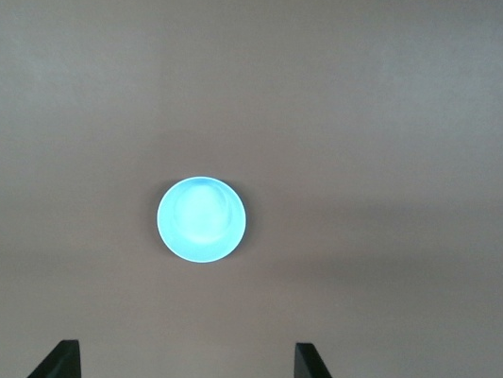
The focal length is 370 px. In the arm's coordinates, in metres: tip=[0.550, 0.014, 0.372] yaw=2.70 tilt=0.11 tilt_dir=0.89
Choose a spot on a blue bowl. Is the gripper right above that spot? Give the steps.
Blue bowl: pixel (200, 211)
Going straight down, the gripper lands at: (211, 200)
Gap right in the image ≈ -0.016 m
Gap up in the image ≈ -0.015 m
Image right, in the arm's axes = (cos(yaw), sin(yaw)) = (cos(2.70), sin(2.70)) = (-0.904, 0.427)
Image up, in the arm's axes = (-sin(yaw), cos(yaw)) = (-0.427, -0.904)
Move = gap right × image right + gap up × image up = -0.016 × (-0.904, 0.427) + (-0.015) × (-0.427, -0.904) = (0.021, 0.007) m
Target = tip + move = (0.550, 0.014) + (0.021, 0.007) = (0.571, 0.021) m
Length of the move = √(0.021² + 0.007²) = 0.022 m
Lined up (within 0.02 m)? 0.022 ≥ 0.02, so no
